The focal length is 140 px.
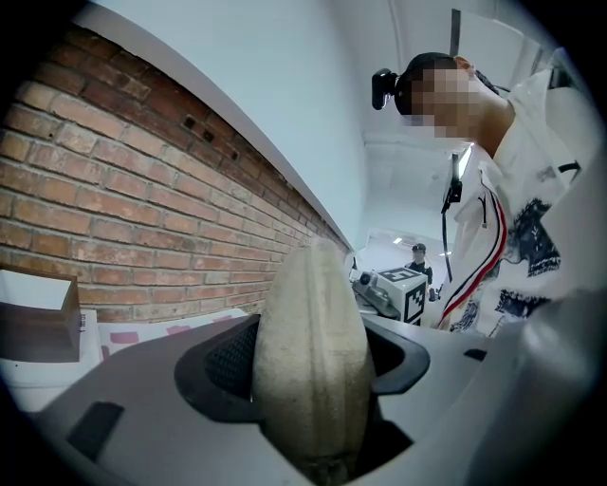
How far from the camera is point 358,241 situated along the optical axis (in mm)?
2746

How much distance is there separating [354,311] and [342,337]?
19 millimetres

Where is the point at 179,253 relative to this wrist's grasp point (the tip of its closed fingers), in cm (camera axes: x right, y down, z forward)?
(-39.3, -3.0, 26.0)

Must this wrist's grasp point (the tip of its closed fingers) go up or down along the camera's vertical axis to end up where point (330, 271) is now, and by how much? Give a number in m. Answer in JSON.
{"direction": "up", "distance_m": 0.035}

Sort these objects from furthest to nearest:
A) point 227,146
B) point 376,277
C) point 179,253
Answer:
point 227,146
point 179,253
point 376,277

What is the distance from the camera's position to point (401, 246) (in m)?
3.748

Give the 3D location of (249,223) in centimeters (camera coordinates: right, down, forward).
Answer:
(-23.1, -10.0, 60.5)

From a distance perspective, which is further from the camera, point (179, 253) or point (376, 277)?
point (179, 253)

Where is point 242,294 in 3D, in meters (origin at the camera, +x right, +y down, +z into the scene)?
(-0.296, 0.238, 0.656)

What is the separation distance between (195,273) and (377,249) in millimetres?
4446

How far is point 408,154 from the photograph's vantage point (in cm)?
162.1

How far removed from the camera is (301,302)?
83 mm

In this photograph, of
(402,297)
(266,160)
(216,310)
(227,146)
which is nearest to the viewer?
(402,297)

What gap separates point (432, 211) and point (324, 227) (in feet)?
8.646

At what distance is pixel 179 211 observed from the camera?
1.130ft

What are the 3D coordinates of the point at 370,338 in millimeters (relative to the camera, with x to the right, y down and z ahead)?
(44, 59, 78)

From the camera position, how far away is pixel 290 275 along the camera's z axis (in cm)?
9.7

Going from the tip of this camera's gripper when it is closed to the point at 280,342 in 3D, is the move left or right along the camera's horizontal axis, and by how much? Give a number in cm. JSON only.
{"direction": "left", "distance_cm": 2.1}

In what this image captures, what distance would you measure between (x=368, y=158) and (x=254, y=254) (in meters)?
2.461

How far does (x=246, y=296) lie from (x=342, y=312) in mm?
709

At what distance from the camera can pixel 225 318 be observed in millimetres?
513

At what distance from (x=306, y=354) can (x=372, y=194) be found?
3.338 meters

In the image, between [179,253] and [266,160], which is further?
[266,160]

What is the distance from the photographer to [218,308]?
54.1cm

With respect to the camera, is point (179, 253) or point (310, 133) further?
point (310, 133)

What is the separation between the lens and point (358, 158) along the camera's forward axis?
1.449 meters

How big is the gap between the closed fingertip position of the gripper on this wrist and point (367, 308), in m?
0.103
